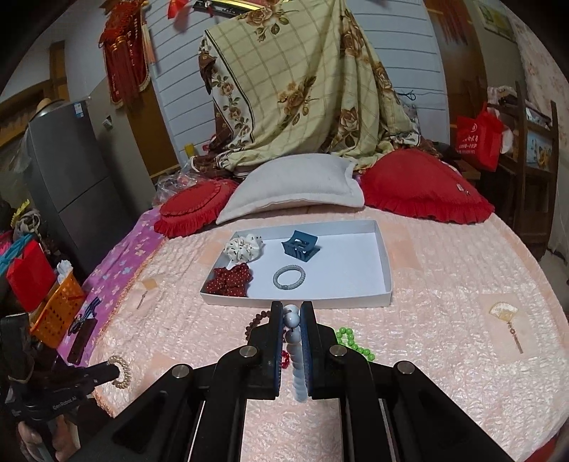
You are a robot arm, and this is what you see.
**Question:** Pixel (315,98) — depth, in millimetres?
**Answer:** Approx. 811 mm.

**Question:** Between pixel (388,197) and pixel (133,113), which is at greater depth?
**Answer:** Pixel (133,113).

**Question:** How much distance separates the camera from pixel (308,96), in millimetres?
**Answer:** Approx. 840 mm.

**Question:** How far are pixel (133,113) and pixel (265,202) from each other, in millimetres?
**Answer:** Approx. 1451 mm.

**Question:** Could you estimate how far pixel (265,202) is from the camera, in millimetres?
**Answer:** Approx. 582 mm.

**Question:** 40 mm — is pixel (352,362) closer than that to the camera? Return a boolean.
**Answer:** False

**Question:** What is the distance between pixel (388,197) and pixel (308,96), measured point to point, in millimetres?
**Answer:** Approx. 692 mm.

